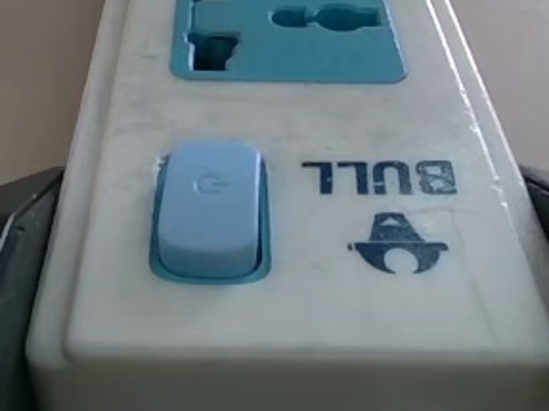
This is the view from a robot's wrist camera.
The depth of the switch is 80 mm.
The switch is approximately 11 mm in width.
